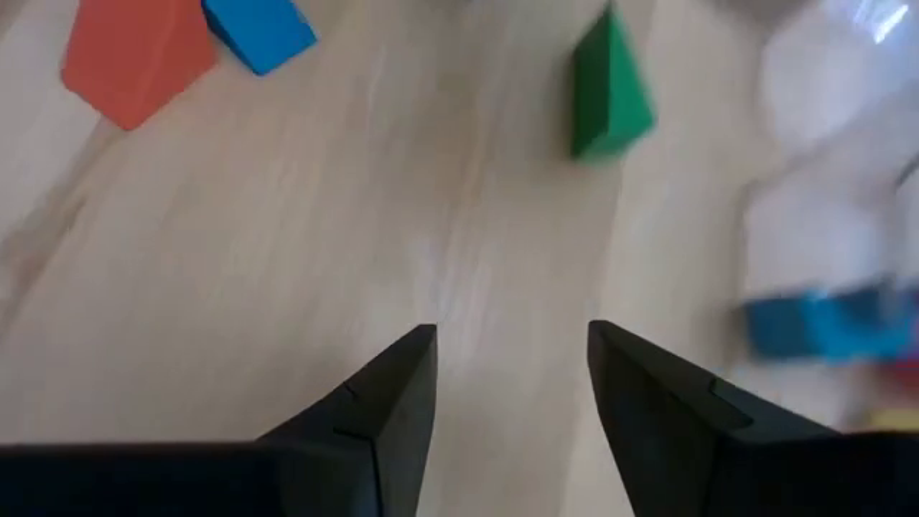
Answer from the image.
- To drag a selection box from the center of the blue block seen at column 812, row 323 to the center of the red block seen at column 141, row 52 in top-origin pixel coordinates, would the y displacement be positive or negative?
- Negative
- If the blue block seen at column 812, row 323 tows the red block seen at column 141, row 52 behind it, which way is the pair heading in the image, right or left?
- Right
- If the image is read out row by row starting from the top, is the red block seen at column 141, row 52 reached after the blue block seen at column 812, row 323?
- No
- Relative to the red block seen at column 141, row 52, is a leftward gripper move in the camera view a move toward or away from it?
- Toward
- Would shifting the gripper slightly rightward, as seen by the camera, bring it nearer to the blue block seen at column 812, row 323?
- Yes
